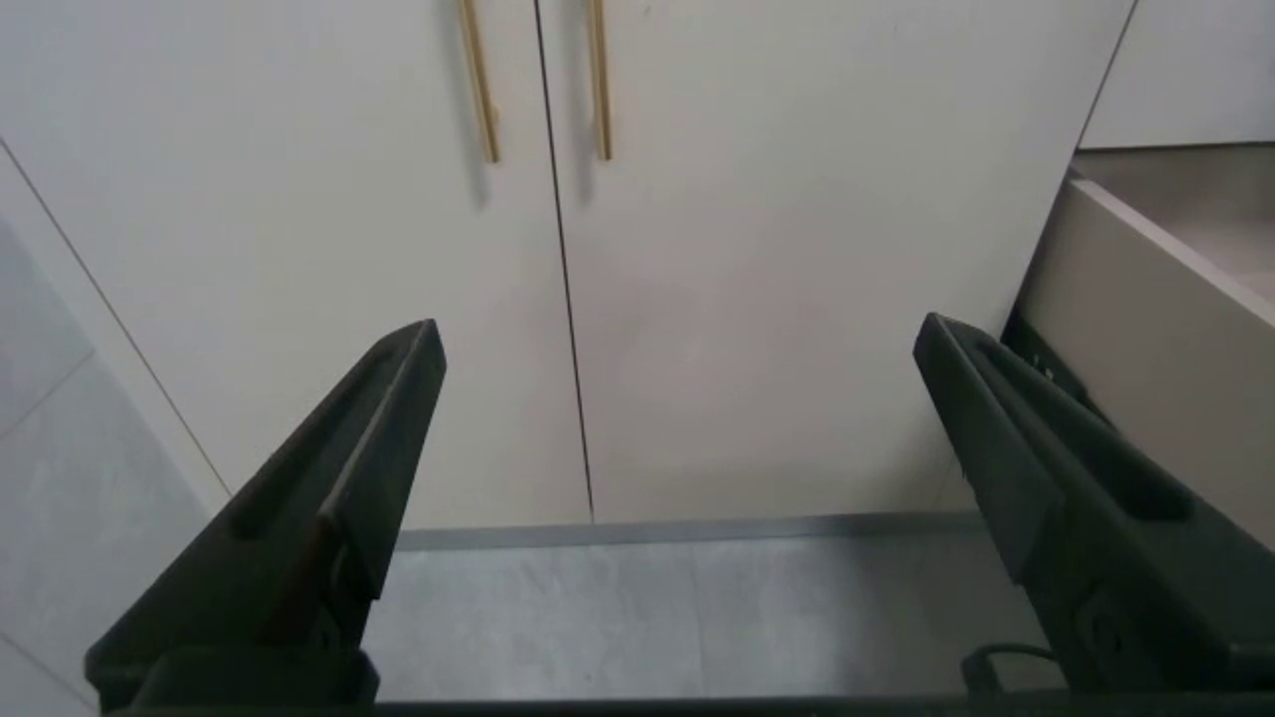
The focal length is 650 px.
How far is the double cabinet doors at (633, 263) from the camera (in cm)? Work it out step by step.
True size ≈ 77.9 cm
Edge pixels: (84, 263), (1024, 263)
Size in the image = 1024 − 84 = 940 px
Distance from the camera = focal length × true size / size in the image = 650 × 77.9 / 940 = 53.9 cm
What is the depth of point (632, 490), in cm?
71.4
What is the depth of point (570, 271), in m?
0.534
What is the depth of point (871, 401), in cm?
65.2
